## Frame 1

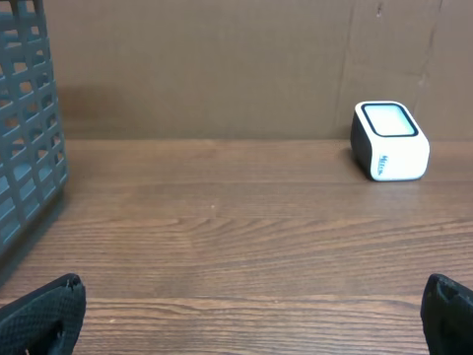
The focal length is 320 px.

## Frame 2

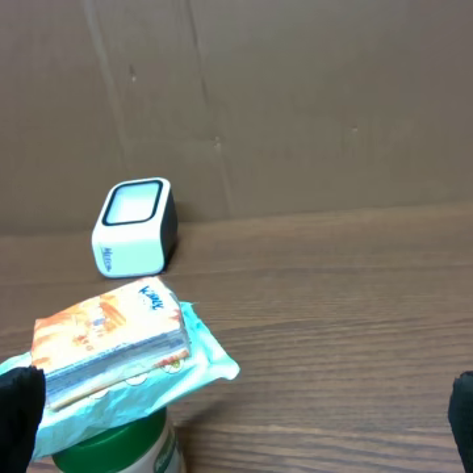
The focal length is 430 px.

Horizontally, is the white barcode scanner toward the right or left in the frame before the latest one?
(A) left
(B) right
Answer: B
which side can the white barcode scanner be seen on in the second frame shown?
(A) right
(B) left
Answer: B
